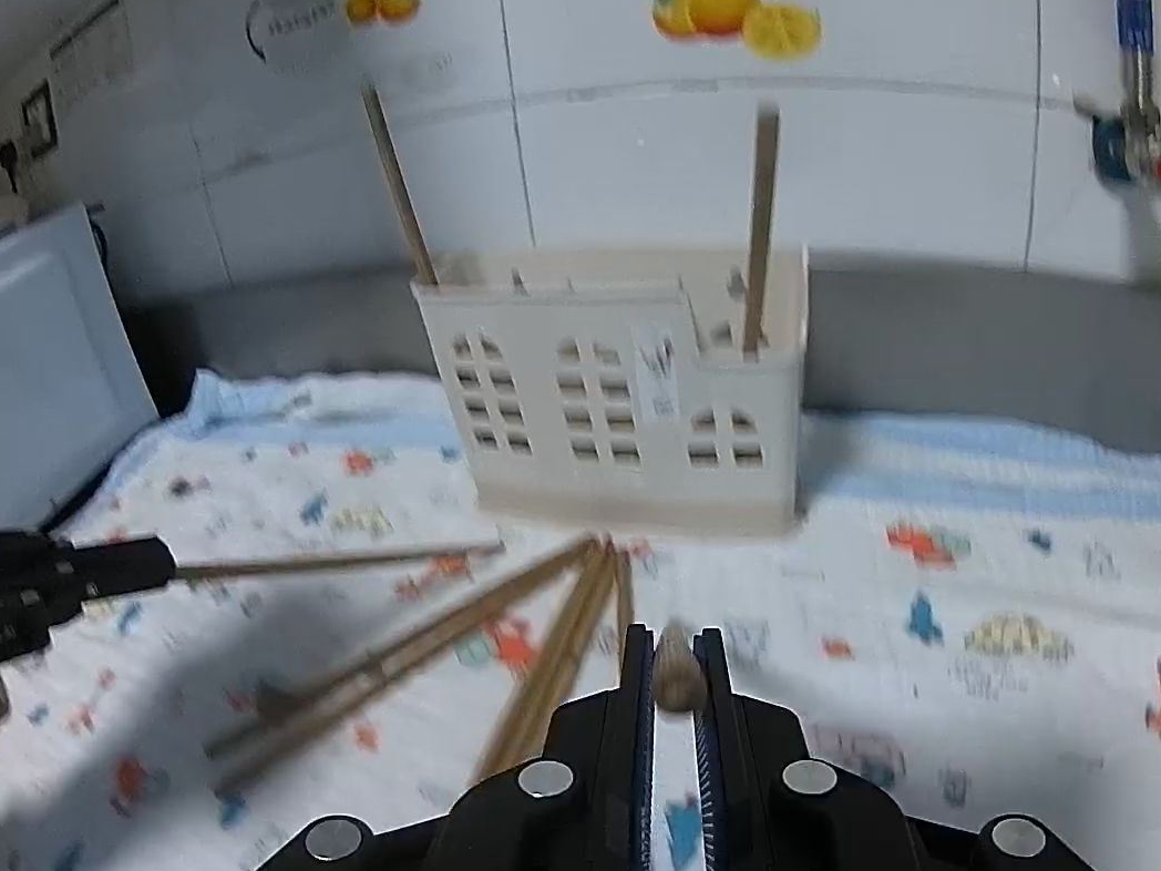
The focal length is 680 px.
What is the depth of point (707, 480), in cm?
34.8
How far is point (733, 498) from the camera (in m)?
0.352
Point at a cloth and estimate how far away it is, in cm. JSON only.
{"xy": [1055, 666], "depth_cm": 26.8}
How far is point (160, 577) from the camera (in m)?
0.214
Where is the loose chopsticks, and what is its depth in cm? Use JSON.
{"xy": [454, 623], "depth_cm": 32.9}
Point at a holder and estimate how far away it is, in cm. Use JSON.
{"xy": [623, 422], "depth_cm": 33.5}
